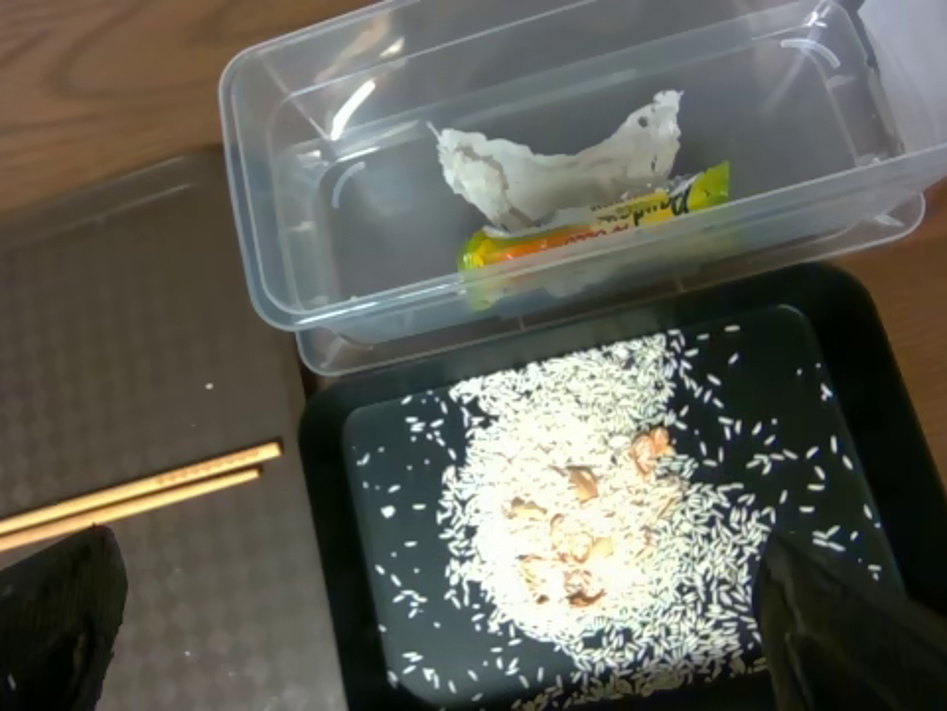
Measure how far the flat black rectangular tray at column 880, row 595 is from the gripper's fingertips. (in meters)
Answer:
0.057 m
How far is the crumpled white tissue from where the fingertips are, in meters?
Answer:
0.279 m
